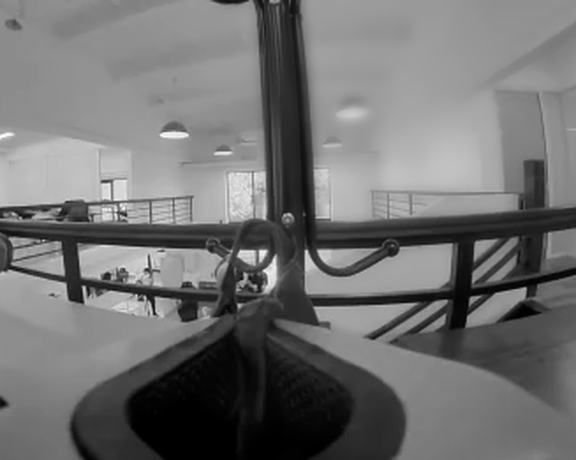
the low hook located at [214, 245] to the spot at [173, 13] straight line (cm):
384.4
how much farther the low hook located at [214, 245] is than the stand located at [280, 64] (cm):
11.8
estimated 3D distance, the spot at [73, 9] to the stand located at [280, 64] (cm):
399.7
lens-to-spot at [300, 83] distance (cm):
26.1
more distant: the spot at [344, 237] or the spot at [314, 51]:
spot at [314, 51]
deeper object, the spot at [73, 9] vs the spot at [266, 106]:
spot at [73, 9]
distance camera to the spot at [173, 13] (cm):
256.2
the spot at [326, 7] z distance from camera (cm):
276.6
